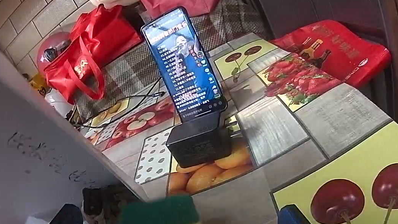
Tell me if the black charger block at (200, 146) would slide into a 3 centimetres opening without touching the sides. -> No.
